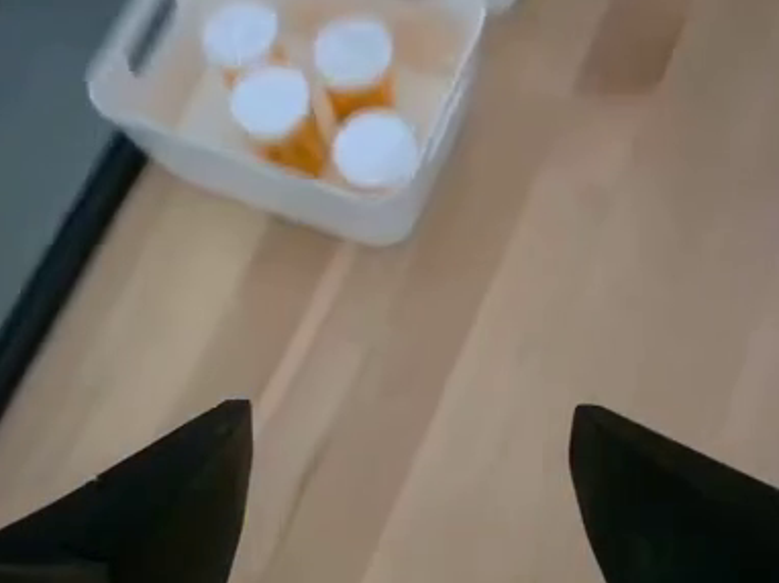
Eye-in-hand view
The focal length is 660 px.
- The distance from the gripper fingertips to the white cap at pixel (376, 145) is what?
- Roughly 247 mm.
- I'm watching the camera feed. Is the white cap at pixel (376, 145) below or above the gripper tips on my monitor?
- Above.
